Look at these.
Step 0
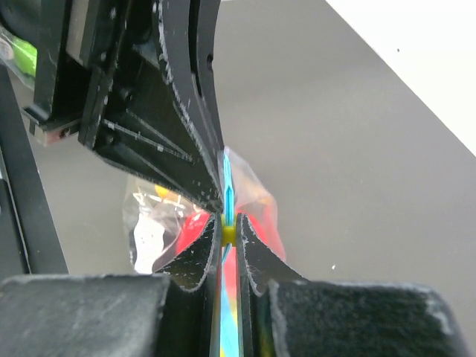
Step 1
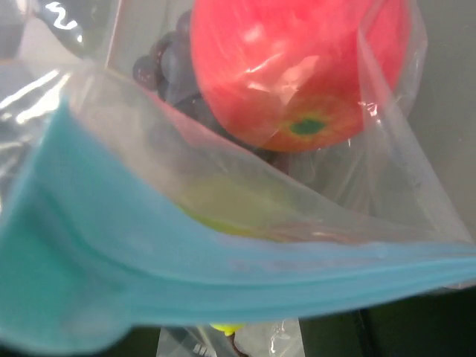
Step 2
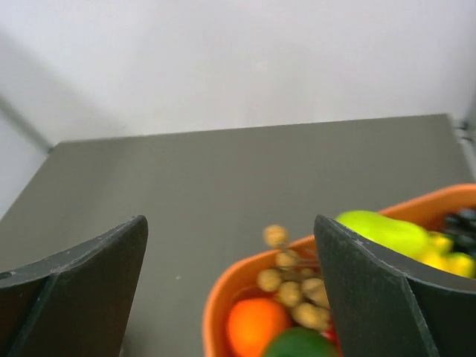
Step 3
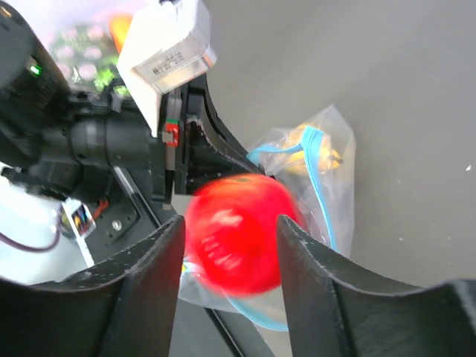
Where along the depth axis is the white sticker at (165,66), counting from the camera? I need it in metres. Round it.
0.15 m.

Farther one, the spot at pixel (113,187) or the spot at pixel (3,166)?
The spot at pixel (113,187).

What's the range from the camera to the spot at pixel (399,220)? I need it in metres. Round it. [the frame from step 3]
0.33 m.

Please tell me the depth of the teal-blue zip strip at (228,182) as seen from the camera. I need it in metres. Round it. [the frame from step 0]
0.16 m.

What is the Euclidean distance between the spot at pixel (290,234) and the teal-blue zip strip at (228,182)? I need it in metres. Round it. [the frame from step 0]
0.27 m.

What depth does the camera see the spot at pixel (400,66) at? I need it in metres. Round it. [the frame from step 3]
0.38 m.

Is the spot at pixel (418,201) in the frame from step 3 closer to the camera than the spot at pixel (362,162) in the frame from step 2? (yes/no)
Yes.

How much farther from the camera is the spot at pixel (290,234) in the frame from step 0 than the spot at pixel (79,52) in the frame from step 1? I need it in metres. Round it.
0.16 m.

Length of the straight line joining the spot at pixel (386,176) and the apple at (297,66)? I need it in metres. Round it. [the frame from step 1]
0.12 m.

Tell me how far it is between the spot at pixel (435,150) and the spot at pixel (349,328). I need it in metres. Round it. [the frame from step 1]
0.17 m.

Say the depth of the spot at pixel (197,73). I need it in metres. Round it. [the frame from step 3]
0.16 m.

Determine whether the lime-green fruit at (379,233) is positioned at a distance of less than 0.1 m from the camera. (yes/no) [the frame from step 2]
No.

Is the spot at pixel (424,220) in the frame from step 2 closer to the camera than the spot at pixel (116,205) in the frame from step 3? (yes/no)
Yes.

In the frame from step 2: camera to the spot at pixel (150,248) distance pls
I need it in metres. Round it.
0.60 m.

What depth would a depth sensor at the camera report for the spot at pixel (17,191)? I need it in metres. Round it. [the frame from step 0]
0.37 m.

